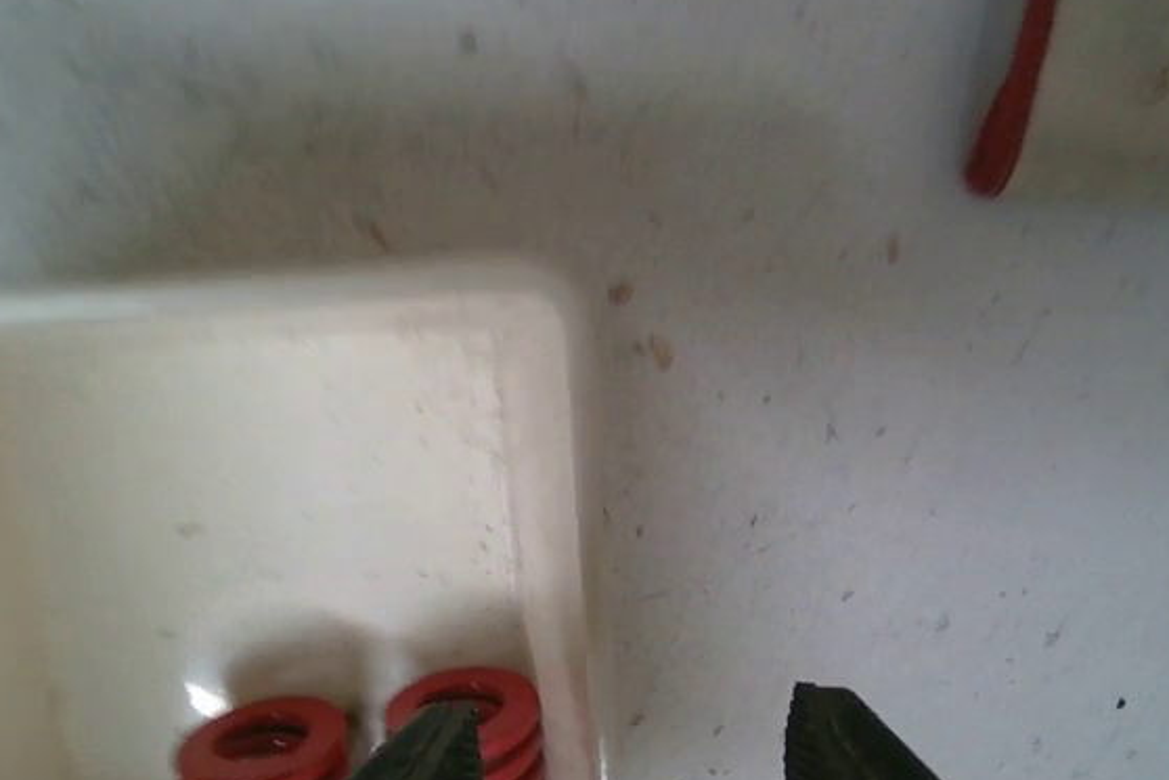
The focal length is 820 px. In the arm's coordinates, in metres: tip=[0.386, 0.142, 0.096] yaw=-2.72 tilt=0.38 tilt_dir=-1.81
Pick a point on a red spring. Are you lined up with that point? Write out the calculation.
Red spring: pixel (265, 762)
Where the gripper would land: (537, 551)
Error right in the picture ≈ -0.053 m
Error up in the picture ≈ -0.031 m
Picture right, in the arm's axes = (cos(yaw), sin(yaw)) = (cos(-2.72), sin(-2.72)) = (-0.912, -0.409)
Picture up, in the arm's axes = (-sin(yaw), cos(yaw)) = (0.409, -0.912)
Move = error right · picture right + error up · picture up = -0.053 · (-0.912, -0.409) + (-0.031) · (0.409, -0.912) = (0.036, 0.050) m
Goal = tip + move = (0.386, 0.142) + (0.036, 0.050) = (0.422, 0.192) m
Length of the move = √(0.036² + 0.050²) = 0.062 m
Lined up (within 0.02 m)? 0.062 ≥ 0.02, so no
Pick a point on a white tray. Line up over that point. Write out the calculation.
White tray: pixel (235, 489)
Where the gripper would land: (537, 551)
Error right in the picture ≈ -0.058 m
Error up in the picture ≈ 0.016 m
Picture right, in the arm's axes = (cos(yaw), sin(yaw)) = (cos(-2.72), sin(-2.72)) = (-0.912, -0.409)
Picture up, in the arm's axes = (-sin(yaw), cos(yaw)) = (0.409, -0.912)
Move = error right · picture right + error up · picture up = -0.058 · (-0.912, -0.409) + 0.016 · (0.409, -0.912) = (0.059, 0.009) m
Goal = tip + move = (0.386, 0.142) + (0.059, 0.009) = (0.445, 0.151) m
Length of the move = √(0.059² + 0.009²) = 0.060 m
Already lined up (within 0.02 m)? 0.060 ≥ 0.02, so no
